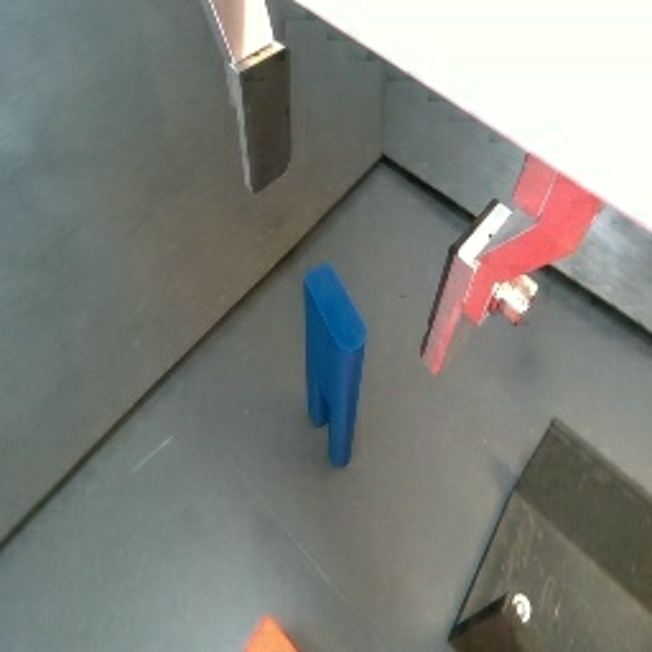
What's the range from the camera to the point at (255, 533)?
23.4cm
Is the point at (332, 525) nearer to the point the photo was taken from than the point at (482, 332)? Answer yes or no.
yes
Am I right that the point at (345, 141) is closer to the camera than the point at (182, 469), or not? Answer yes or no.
no
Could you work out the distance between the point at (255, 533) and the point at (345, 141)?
25.6cm
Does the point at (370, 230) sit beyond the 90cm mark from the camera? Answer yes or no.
no
